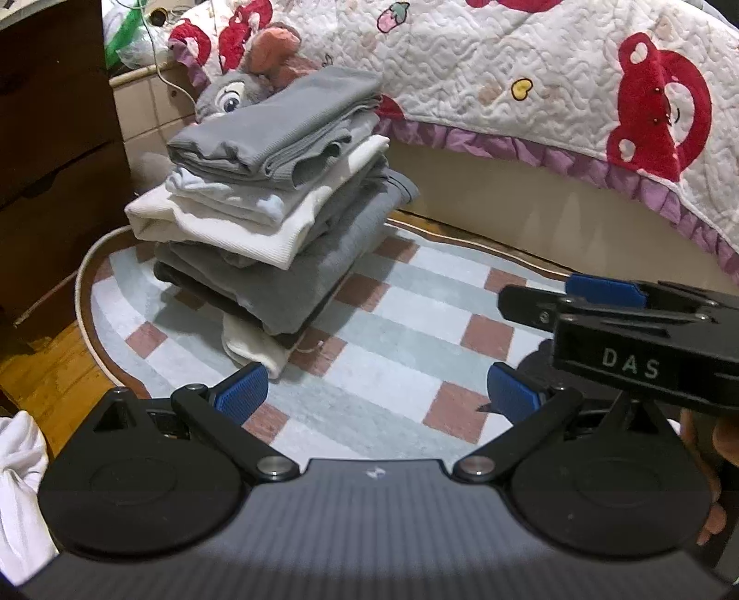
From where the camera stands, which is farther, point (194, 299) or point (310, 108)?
point (194, 299)

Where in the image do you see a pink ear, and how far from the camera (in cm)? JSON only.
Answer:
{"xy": [273, 48], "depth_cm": 55.5}

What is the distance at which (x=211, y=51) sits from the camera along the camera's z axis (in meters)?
0.665

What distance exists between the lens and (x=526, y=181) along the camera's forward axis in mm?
559

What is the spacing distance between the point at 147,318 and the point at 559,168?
0.708 meters

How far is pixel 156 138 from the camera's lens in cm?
68.7

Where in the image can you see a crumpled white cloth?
[23, 485]

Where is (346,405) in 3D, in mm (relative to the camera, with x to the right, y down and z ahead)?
(-28, 127, 385)

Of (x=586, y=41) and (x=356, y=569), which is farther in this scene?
(x=586, y=41)

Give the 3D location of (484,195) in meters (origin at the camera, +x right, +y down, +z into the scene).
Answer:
(0.213, -0.187, 0.618)

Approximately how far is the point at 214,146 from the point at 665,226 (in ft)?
2.232

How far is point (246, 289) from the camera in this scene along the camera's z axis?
36.0 centimetres

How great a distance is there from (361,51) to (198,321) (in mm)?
572

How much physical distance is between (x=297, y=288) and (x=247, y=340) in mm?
95

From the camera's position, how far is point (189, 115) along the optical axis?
0.731m

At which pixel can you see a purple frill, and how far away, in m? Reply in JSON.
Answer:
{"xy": [531, 151], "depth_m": 0.508}

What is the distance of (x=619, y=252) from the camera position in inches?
20.28

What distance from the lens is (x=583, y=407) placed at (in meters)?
0.079

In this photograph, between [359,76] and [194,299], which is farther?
[194,299]

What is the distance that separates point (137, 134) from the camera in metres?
0.638
